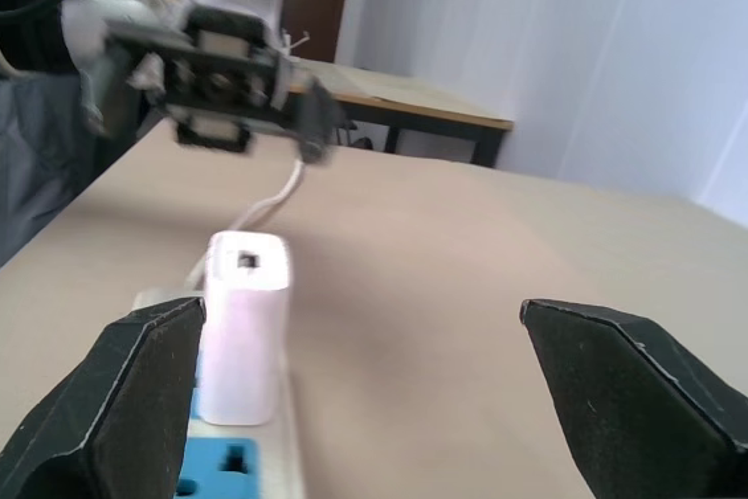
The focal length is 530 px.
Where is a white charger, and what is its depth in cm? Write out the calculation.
Pixel: (224, 388)
Opposite edges: (237, 424), (251, 233)
Size in pixels = sqrt((251 - 237)**2 + (424 - 233)**2) = 192 px
Physical size ~ 6.9 cm
Distance from the camera = focal length * physical size / size in pixels = 530 * 6.9 / 192 = 19.0 cm
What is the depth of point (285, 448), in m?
0.18
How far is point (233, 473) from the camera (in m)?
0.14
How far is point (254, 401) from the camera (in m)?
0.18
